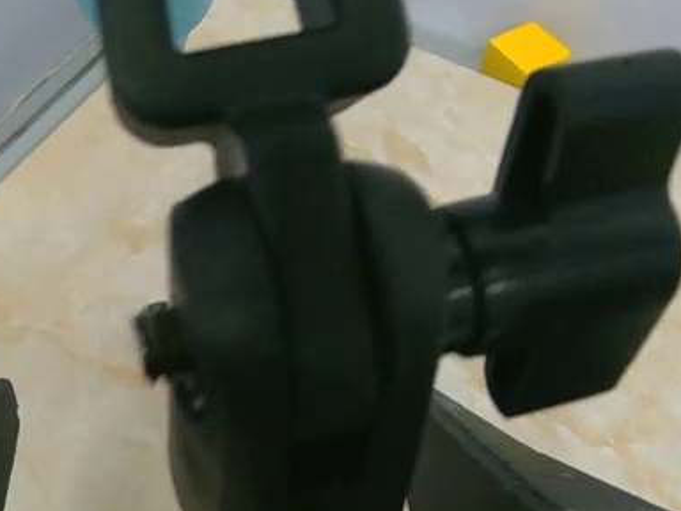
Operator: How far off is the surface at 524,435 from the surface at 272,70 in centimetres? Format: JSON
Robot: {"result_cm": 21.6}
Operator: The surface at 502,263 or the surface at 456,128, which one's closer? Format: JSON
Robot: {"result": "surface at 502,263"}
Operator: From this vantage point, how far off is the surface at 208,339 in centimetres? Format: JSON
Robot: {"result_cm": 5.9}
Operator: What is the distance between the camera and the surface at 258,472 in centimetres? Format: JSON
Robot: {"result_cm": 6.5}
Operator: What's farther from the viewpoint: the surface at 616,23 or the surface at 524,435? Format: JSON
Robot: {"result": "surface at 616,23"}
